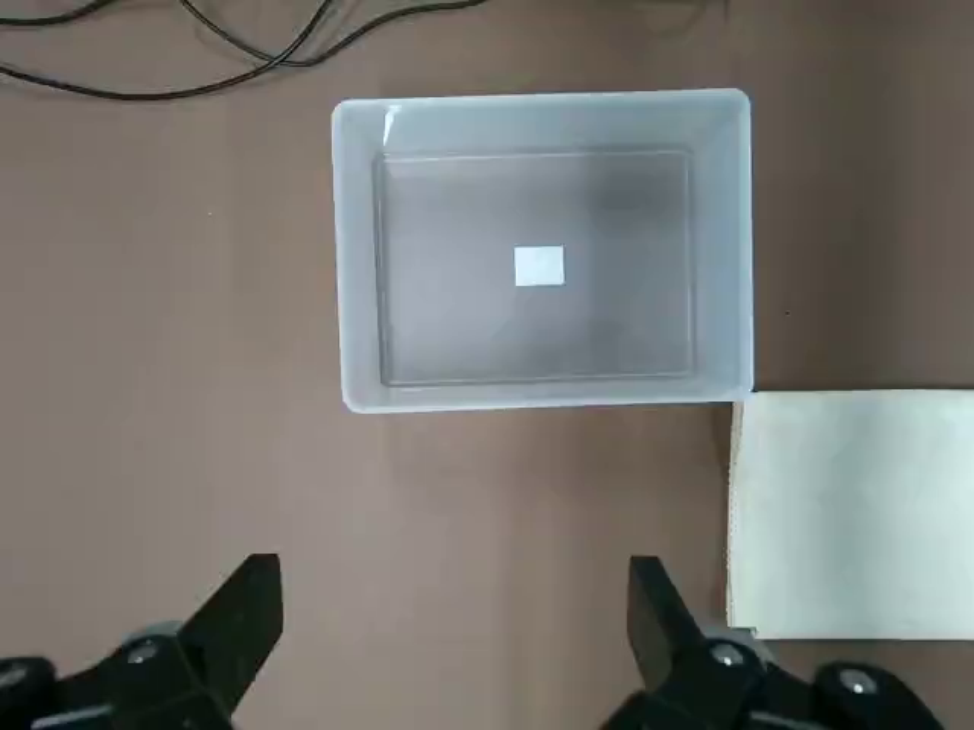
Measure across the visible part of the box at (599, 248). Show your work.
Physical span ≈ 32.4 cm
Edges: (336, 257), (751, 244)
Apparent span = sqrt((751 - 336)^2 + (257 - 244)^2) = 415 px
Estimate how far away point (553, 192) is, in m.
0.555
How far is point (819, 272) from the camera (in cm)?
55.6
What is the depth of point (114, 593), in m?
0.573
